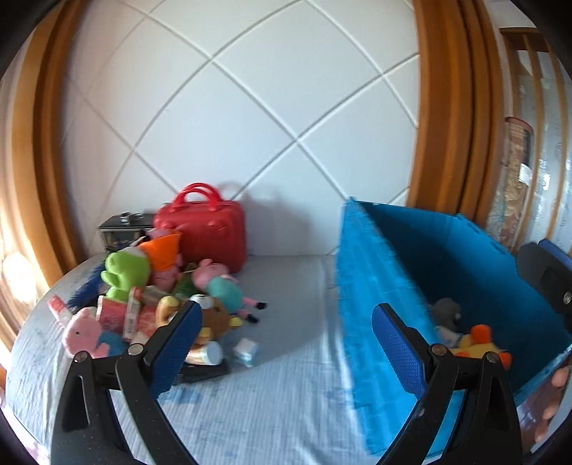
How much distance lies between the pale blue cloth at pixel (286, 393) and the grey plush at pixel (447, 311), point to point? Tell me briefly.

They're about 456mm apart.

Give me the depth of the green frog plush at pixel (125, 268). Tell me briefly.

Looks like 424mm.

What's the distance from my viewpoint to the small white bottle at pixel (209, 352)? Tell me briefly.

It's about 363mm away.

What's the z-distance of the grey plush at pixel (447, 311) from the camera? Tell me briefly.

Looks like 450mm.

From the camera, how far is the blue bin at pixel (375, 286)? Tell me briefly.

283mm.

